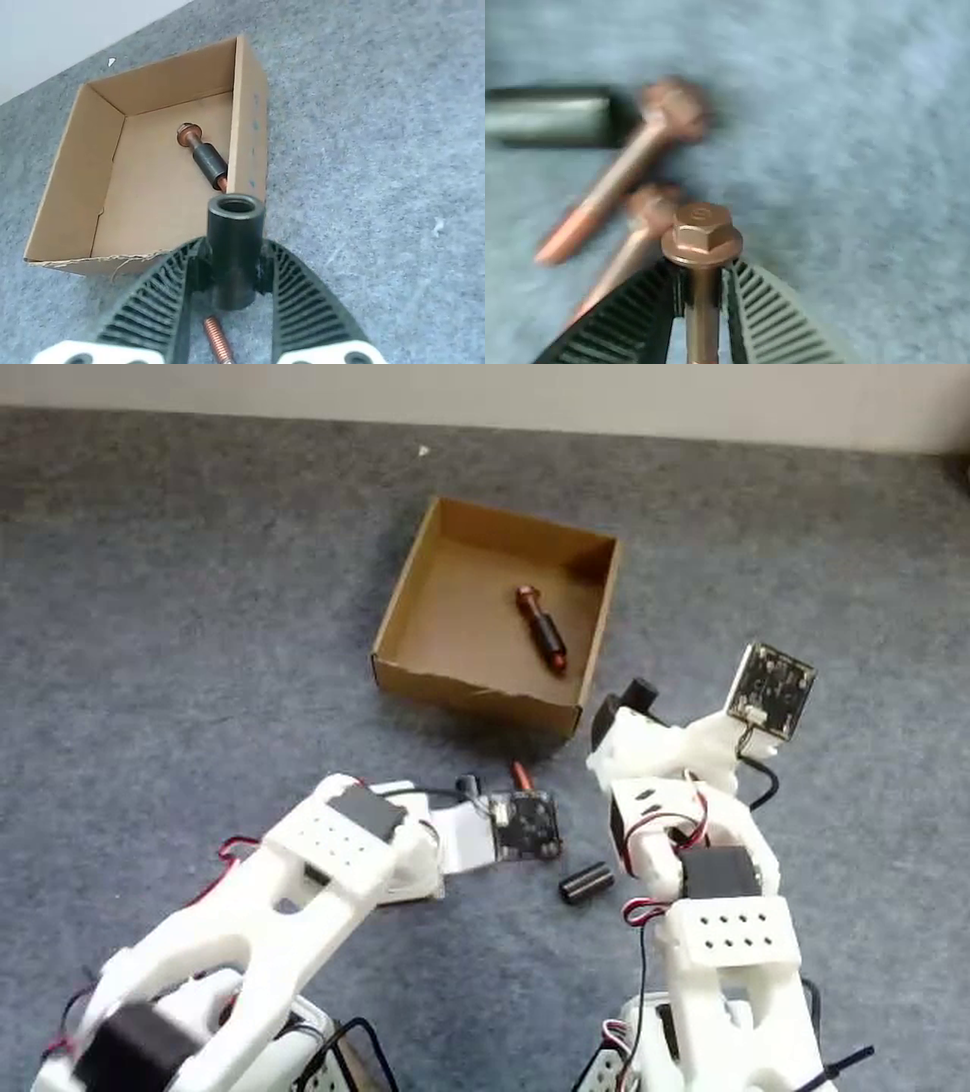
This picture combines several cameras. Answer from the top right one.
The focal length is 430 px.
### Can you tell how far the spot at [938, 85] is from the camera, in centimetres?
Maybe 11.4 cm.

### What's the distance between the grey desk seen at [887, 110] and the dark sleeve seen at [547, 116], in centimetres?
That's roughly 9.4 cm.

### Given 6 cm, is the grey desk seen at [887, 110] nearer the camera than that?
No.

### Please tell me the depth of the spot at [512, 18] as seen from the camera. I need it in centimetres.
Depth: 12.2 cm.

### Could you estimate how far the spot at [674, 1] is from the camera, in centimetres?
Depth: 11.6 cm.

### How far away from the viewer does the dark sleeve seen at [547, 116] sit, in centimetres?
It's about 12.0 cm away.

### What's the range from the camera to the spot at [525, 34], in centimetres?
It's 12.3 cm away.

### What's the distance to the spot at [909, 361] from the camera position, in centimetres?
Approximately 13.7 cm.

